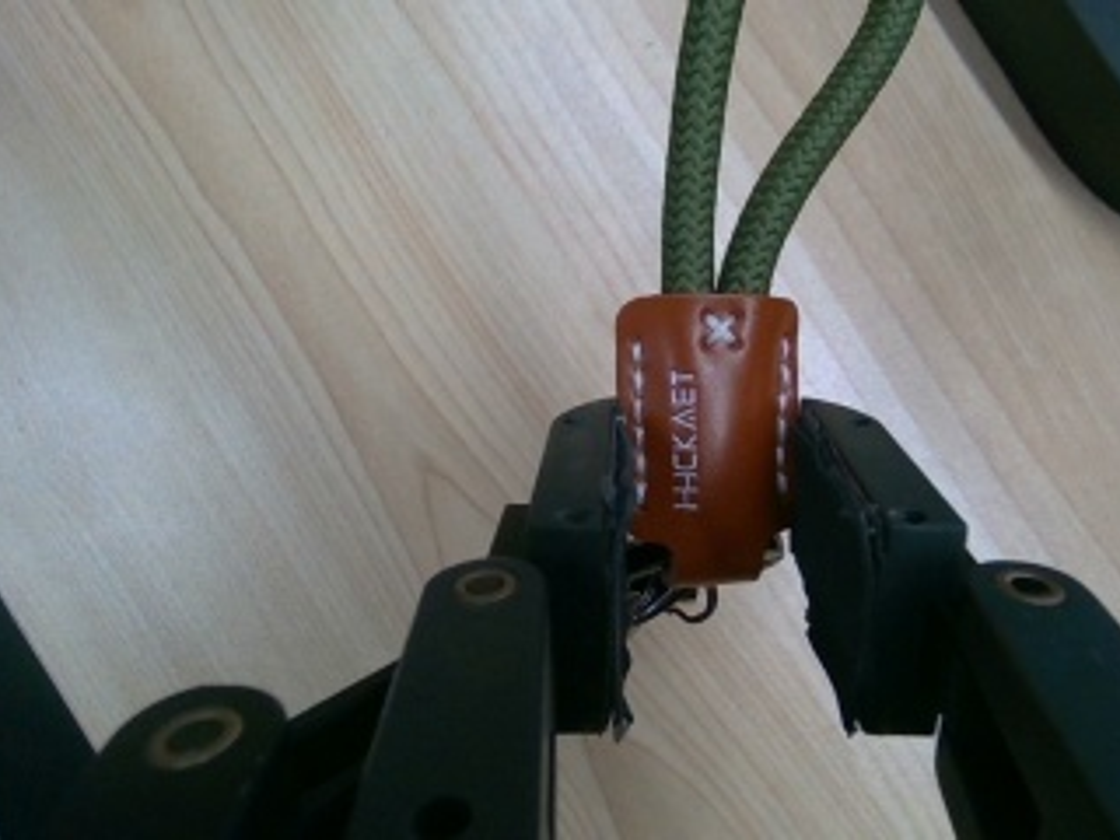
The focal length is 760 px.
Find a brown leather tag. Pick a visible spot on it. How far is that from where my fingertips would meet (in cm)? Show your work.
Where the fingertips would meet: pixel (706, 463), depth ~ 11.2 cm
Brown leather tag: pixel (705, 344), depth ~ 9.2 cm
Forward = object depth - fingertip depth = 9.2 - 11.2 = -2.0 cm
Right of the fingertips ~ -0.2 cm
Down from the fingertips ~ -1.5 cm
Straight-line distance = sqrt(forward**2 + right**2 + down**2) = sqrt((-2.0)**2 + (-0.2)**2 + (-1.5)**2) = 2.5 cm
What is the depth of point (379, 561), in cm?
18.4
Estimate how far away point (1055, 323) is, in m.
0.199
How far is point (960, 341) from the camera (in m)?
0.197
